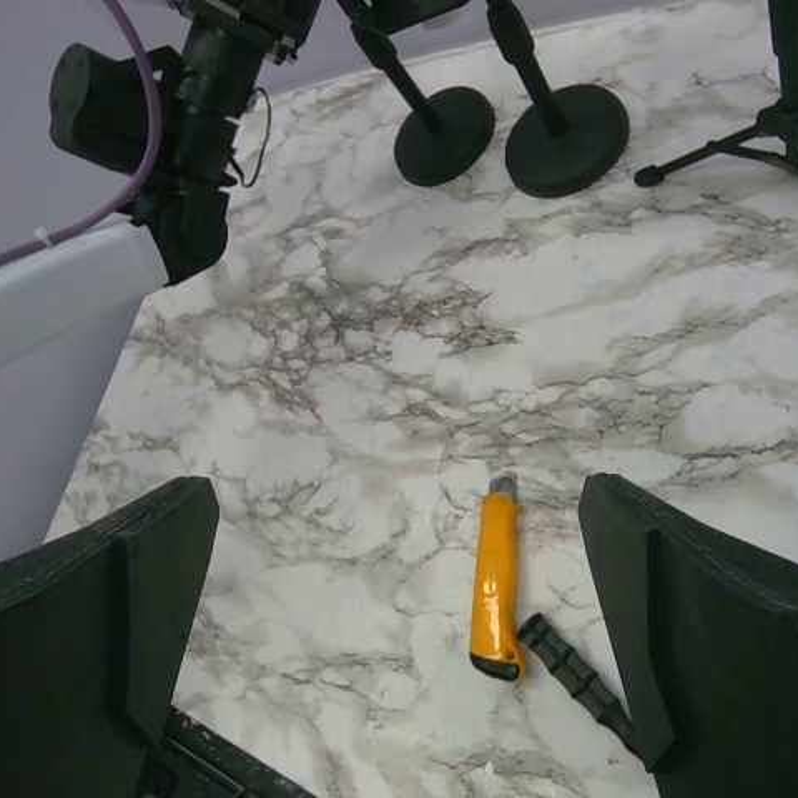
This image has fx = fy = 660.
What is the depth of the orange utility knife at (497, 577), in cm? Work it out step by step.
Real size: about 14.0 cm
Endpoints: (497, 477), (497, 677)
Apparent size = 677 - 477 = 200 px
Depth = focal length * real size / apparent size = 660 * 14.0 / 200 = 46.2 cm
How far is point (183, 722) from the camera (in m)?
0.575
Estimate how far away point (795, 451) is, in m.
0.400
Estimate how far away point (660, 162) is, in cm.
52.0
